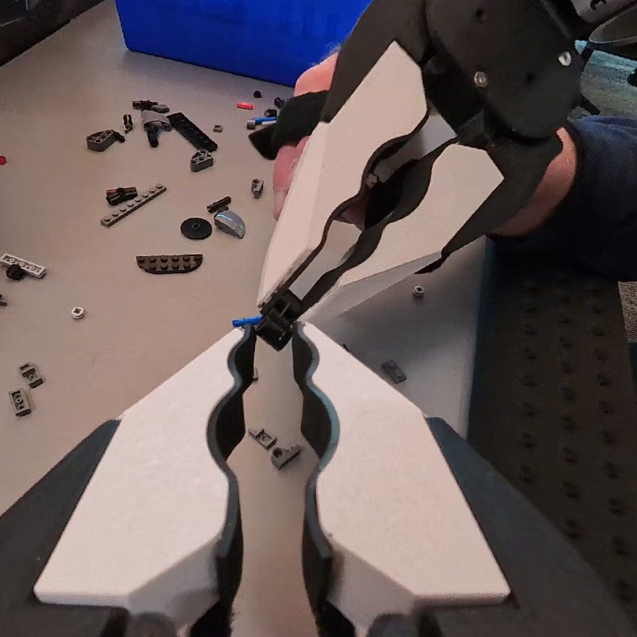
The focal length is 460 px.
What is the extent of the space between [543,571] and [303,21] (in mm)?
528

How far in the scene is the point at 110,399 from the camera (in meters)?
0.26

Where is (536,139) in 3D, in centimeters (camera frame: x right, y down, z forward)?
(8.1, -6.6, 19.6)

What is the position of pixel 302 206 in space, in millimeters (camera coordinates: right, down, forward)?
(-6, -36, 162)

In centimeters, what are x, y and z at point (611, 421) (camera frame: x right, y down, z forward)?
(17.0, 6.4, 28.5)

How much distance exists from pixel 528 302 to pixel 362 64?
224 millimetres

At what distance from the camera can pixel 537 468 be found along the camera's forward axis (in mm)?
254

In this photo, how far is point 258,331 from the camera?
6.02 inches

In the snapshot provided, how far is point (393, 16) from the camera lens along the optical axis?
0.590 ft

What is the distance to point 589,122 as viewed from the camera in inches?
12.74

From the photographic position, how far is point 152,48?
1.748 feet

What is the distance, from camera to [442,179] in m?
0.18

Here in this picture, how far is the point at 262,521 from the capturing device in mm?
227

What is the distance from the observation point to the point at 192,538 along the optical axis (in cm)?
6.5
